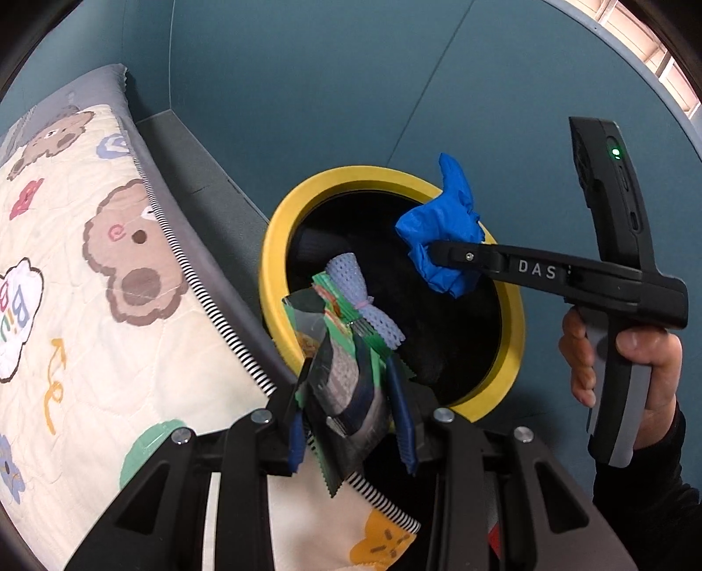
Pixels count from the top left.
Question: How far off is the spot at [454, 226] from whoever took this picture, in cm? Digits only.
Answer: 17.8

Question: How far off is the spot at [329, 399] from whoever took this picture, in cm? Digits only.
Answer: 8.9

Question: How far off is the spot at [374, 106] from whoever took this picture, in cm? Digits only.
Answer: 37.4

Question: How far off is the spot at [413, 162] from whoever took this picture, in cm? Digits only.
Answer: 39.5

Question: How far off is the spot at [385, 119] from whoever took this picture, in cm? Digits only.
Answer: 37.6

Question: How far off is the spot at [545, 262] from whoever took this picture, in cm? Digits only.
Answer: 9.9

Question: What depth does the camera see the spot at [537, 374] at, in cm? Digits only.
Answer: 40.4

